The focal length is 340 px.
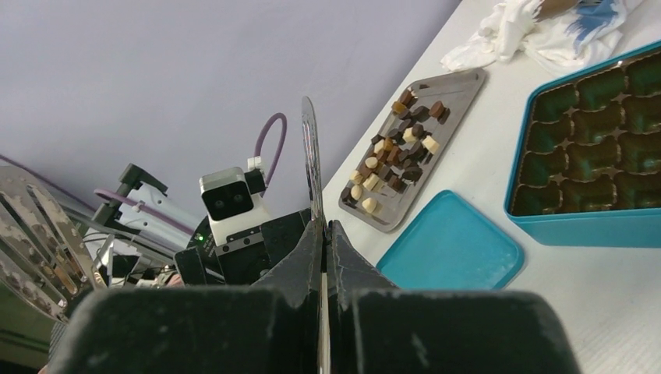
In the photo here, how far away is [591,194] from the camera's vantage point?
1.008ft

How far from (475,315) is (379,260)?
0.541 metres

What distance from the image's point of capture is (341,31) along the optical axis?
837 millimetres

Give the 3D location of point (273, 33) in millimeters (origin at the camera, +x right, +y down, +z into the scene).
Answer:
(-133, -369, 804)

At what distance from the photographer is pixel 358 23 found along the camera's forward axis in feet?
2.756

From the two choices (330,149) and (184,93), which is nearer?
(184,93)

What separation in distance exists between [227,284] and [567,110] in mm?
392

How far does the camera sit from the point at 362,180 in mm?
774

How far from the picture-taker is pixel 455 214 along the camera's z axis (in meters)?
0.483

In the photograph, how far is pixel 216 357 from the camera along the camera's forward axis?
3.0 centimetres

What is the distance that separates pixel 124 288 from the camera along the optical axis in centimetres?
3.5

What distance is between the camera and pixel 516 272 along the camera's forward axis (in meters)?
0.366

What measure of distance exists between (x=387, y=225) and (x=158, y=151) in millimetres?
603

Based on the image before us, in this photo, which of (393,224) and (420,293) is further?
(393,224)

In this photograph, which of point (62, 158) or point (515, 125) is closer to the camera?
point (515, 125)

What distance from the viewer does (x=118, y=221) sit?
1.489ft

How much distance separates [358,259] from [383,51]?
87.8cm

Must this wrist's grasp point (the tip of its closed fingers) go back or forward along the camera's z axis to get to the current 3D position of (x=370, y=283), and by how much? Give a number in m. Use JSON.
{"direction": "back", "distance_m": 0.069}

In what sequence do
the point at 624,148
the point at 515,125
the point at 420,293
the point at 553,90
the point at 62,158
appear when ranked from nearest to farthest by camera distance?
the point at 420,293, the point at 624,148, the point at 553,90, the point at 515,125, the point at 62,158

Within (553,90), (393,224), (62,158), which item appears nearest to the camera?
(553,90)

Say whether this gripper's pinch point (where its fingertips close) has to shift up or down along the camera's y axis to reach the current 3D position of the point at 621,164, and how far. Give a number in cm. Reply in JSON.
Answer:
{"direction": "up", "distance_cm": 3.8}

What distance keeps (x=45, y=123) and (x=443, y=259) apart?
0.891 metres

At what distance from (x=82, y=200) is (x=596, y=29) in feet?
3.486

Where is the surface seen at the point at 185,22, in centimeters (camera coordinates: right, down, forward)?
(-32.1, -37.4, 75.3)

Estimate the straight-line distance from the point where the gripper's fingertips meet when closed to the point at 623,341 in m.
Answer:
0.285

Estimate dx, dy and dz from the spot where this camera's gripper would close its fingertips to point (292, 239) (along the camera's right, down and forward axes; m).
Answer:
(-0.032, 0.031, 0.161)

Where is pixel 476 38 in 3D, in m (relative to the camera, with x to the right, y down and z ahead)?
(0.300, -0.304, 0.679)
